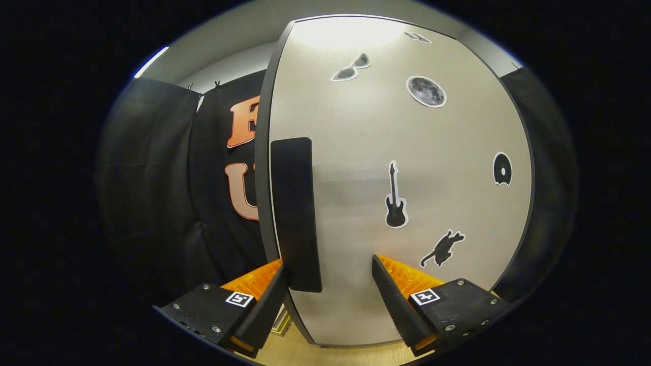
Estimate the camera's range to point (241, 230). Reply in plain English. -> It's 0.721 m away.
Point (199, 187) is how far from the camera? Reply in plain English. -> 0.738 m, roughly.
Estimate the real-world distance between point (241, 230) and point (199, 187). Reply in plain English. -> ~0.391 m
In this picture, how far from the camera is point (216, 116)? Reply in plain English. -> Around 0.717 m.
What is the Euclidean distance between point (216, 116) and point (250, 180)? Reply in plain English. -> 0.529 m
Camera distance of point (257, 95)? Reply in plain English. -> Point (257, 95) sits about 0.678 m away.
